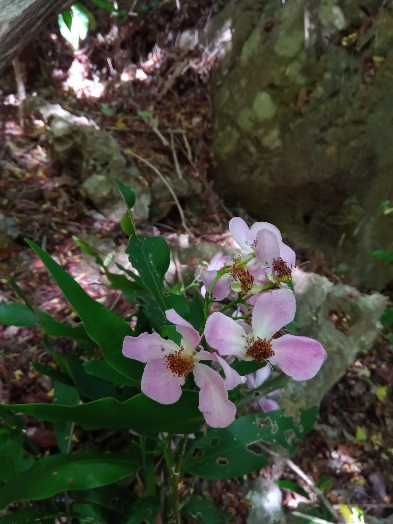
Along its longest axis, how long is the pink flower at 268,336? Report lengths in cm. Round it.
about 6 cm

Set the gripper width for the flower cluster at 229,332: how wide is it? Report lengths in cm. Round it.
about 10 cm

Looking at this photo, what's the depth of the green leaf at 124,413? Report lengths in cm. Round it.
about 23 cm

Work out which of the pink flower at 268,336 and the chewed leaf at 244,444 is closer to the camera.
the pink flower

What depth does the camera see the flower cluster at 229,332 at? Report lengths in cm. Round it.
about 20 cm

Determine the physical width of the chewed leaf at 244,444. Report lengths in cm. Round it.
about 4 cm

